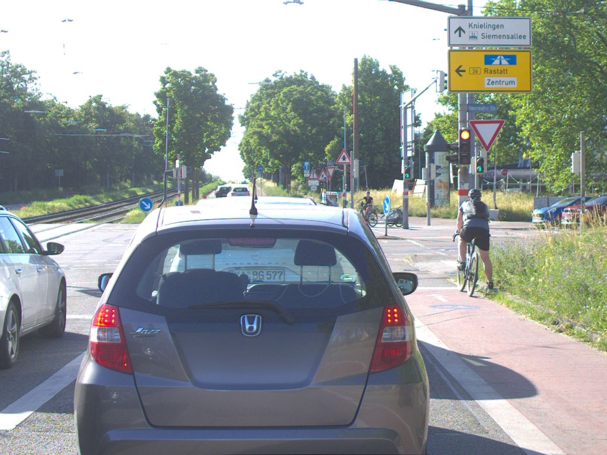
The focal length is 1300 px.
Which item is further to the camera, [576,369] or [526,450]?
[576,369]

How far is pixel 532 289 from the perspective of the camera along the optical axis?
19079mm

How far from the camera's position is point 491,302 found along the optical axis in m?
19.8

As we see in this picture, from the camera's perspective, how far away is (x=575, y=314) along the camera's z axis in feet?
52.0

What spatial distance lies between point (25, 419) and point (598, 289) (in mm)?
8731

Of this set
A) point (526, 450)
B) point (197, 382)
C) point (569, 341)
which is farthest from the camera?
point (569, 341)

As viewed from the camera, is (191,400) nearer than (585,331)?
Yes

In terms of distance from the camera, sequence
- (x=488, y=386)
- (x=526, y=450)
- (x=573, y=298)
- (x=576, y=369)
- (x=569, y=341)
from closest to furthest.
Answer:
(x=526, y=450) < (x=488, y=386) < (x=576, y=369) < (x=569, y=341) < (x=573, y=298)

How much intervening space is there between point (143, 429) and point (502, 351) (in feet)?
27.2

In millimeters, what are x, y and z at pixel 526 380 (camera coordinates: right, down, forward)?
(1950, 1331, 11338)

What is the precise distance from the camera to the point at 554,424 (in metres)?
9.15

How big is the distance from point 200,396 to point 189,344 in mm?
232

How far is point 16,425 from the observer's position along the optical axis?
8.82 meters

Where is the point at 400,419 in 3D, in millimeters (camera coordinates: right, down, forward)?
(430, 845, 5757)

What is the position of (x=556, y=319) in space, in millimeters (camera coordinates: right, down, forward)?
(3231, 1169, 16578)

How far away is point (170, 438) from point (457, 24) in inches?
971

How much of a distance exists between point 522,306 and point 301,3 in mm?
10398

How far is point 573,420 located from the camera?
368 inches

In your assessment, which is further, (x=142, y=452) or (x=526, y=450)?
(x=526, y=450)

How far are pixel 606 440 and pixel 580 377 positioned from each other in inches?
121

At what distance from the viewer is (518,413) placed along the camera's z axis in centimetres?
967

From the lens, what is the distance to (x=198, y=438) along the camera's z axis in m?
5.73

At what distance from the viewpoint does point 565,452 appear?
8137mm
